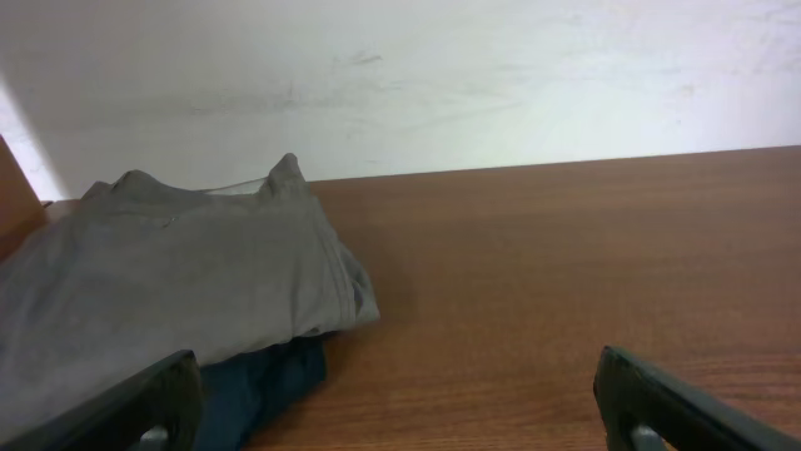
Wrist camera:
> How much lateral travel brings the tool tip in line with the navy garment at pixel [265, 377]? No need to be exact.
3in to the left
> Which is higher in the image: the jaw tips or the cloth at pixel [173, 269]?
the cloth at pixel [173, 269]
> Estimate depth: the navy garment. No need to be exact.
10in
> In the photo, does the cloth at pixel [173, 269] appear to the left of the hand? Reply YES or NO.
YES
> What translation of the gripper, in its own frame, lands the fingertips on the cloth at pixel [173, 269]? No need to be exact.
6in to the left, 3in down, 7in forward
